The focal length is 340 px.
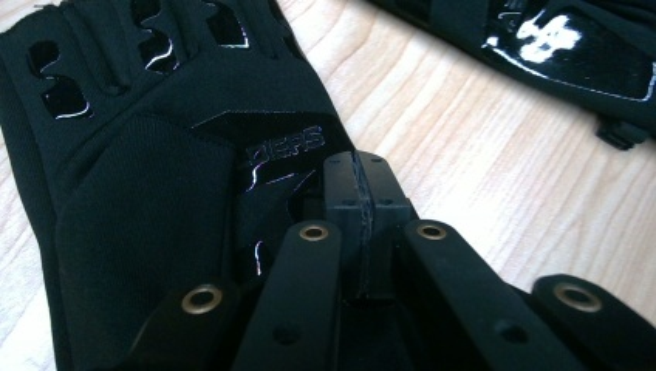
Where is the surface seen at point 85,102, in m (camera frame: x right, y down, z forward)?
(-0.073, -0.025, 0.101)

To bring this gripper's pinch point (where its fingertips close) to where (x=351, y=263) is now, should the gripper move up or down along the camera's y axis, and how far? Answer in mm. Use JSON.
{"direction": "down", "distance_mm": 17}

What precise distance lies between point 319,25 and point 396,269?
0.347 ft

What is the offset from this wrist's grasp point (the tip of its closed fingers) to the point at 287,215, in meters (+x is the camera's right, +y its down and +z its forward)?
(-0.022, 0.007, -0.011)

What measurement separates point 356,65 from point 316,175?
55 mm

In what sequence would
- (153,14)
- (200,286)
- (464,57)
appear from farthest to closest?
(464,57) > (153,14) > (200,286)

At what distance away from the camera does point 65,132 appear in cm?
9.7

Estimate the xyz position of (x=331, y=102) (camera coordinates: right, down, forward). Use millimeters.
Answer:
(1, -28, 114)

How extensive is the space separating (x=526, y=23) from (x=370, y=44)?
64 millimetres

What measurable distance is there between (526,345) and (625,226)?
116 mm

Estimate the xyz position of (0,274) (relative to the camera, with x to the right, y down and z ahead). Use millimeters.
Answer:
(-95, 26, 97)

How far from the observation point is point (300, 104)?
0.112m

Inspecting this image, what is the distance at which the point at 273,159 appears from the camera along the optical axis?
105 mm

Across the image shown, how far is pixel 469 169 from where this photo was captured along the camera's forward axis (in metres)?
0.125

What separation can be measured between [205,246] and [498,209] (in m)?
0.101

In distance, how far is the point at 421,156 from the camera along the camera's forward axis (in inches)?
4.90

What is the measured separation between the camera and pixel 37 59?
10.3 centimetres

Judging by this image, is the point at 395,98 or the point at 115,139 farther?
the point at 395,98

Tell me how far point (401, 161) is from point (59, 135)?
108 millimetres

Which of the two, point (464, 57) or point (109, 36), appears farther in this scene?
point (464, 57)

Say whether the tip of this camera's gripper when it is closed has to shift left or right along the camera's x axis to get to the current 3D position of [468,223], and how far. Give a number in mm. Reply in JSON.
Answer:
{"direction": "right", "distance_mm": 40}

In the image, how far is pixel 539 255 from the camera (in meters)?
0.118

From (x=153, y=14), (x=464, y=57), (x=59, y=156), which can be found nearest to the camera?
(x=59, y=156)

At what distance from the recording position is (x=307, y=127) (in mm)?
110

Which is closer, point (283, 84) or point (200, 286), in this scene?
point (200, 286)

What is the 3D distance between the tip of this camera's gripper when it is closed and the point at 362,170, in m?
0.015

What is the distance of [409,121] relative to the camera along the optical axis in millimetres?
128
